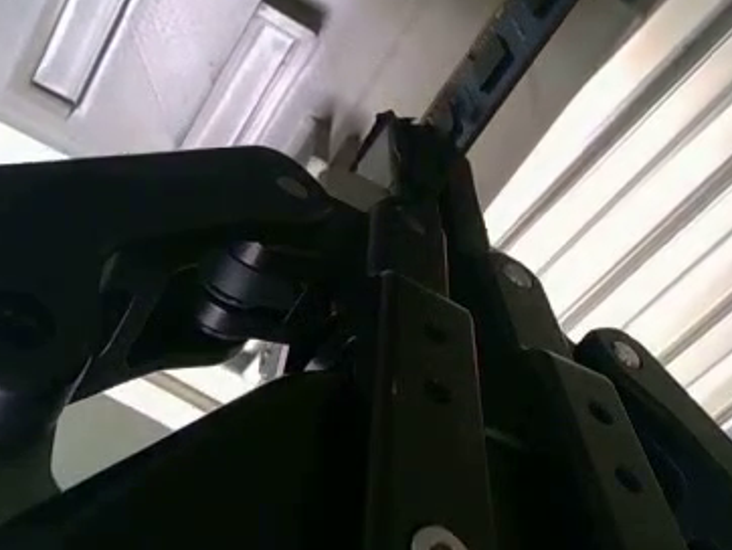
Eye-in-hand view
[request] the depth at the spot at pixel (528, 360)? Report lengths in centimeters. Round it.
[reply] 10
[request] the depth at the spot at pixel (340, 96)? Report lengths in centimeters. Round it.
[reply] 22
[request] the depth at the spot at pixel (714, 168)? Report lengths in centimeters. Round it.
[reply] 25
